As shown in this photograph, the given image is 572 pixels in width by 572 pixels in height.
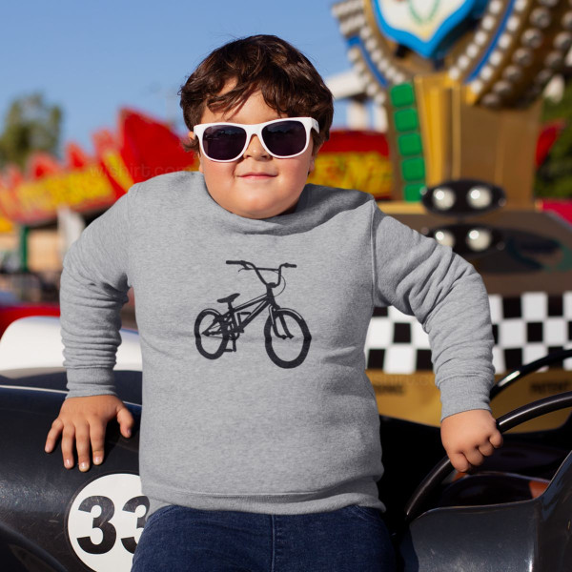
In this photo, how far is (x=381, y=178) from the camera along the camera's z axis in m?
11.7

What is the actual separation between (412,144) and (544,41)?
0.88 meters

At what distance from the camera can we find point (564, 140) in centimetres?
1802

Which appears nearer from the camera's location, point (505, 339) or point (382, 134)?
point (505, 339)

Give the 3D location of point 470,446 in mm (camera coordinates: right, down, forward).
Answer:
(264, 230, 1062)

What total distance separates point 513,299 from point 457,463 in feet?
6.03

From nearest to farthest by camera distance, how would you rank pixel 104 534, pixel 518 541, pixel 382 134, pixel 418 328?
1. pixel 518 541
2. pixel 104 534
3. pixel 418 328
4. pixel 382 134

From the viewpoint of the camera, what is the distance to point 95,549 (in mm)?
1150

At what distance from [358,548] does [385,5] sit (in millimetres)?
3896

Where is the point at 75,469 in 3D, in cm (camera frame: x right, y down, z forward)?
(-33, 29, 117)

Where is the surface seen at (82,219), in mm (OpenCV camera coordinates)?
(-7255, -2362, 26438)

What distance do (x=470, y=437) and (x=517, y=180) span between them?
343cm

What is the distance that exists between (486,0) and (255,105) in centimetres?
318

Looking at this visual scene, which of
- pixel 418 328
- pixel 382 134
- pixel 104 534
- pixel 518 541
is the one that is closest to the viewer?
pixel 518 541

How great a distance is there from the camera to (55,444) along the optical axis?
119cm

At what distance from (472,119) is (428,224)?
1.45 meters

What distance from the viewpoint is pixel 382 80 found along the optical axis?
4480 millimetres

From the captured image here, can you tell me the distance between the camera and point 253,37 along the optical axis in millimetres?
1251

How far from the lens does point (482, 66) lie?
4.02 meters

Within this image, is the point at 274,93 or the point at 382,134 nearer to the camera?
the point at 274,93

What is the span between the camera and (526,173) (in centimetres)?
424

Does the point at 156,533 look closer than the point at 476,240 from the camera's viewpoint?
Yes

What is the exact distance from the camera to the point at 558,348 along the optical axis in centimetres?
281
